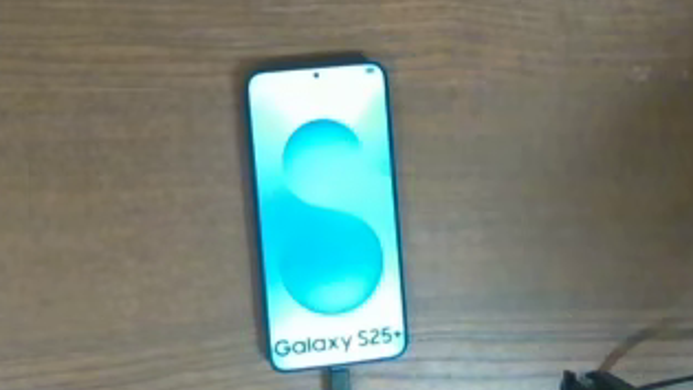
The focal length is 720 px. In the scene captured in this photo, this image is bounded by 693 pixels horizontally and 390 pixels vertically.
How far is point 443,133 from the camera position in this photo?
405mm

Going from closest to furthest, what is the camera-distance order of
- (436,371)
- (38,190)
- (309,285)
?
1. (38,190)
2. (309,285)
3. (436,371)

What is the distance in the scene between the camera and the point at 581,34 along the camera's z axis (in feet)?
1.387

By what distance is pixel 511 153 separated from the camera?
417mm

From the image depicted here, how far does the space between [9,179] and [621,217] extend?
0.340 meters

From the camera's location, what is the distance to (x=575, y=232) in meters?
0.430

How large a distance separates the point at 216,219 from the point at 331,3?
13.1 centimetres

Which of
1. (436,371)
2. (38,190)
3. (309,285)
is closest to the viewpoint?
(38,190)

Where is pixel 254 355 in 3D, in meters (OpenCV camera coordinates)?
(-0.050, 0.086, 0.385)

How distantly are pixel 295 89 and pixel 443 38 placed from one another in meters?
0.091

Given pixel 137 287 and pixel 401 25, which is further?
pixel 401 25

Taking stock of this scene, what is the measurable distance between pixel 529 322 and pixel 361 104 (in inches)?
6.25

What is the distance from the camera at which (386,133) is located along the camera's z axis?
0.384 m

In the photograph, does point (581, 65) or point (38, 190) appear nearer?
point (38, 190)

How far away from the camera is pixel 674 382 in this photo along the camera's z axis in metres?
0.454

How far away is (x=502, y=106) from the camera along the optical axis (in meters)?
0.413

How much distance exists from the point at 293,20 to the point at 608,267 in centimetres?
22.9

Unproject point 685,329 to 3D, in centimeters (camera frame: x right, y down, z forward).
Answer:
(19.5, 7.7, 45.4)

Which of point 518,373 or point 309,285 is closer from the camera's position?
point 309,285

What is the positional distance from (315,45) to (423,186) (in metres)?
0.097

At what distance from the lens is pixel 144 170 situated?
36.2 centimetres

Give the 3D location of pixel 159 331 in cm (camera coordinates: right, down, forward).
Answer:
(-9.9, 7.2, 37.0)

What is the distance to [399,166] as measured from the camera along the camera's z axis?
399mm
